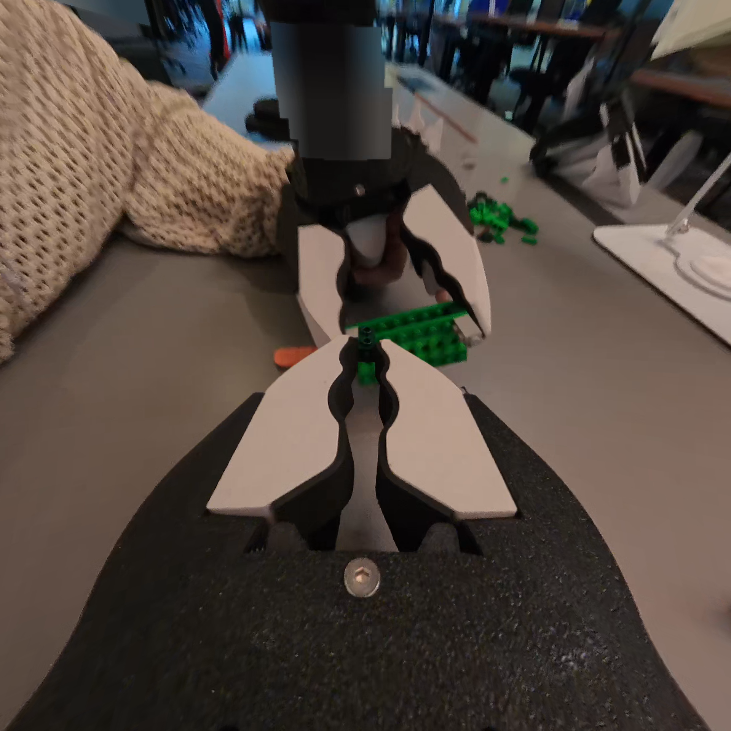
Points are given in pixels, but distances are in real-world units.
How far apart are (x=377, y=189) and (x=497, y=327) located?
14.6 centimetres

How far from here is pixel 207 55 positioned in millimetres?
3637

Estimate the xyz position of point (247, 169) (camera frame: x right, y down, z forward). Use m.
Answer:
(-0.099, -0.165, 0.258)

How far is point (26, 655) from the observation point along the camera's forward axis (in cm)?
11.5

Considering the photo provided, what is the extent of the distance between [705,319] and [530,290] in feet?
0.499

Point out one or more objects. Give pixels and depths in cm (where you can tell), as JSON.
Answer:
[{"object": "dark green brick", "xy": [364, 333]}, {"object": "knit sleeve", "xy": [99, 166], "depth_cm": 22.4}, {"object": "green assembly", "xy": [419, 336], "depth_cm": 16.2}]

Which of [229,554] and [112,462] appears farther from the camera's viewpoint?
[112,462]

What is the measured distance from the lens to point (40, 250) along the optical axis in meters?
0.194

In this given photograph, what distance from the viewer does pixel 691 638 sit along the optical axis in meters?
0.134

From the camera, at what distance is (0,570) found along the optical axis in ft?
0.428

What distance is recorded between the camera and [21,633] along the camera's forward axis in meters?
0.119

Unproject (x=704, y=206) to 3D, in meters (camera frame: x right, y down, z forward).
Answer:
(2.590, -1.213, 2.340)

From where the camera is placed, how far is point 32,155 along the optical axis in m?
0.189

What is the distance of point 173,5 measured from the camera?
3.311 metres

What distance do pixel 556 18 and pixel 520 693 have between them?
5.006 meters

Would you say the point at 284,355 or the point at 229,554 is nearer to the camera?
the point at 229,554

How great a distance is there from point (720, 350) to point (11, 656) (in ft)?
1.537

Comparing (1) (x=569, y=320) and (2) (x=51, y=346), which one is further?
(1) (x=569, y=320)
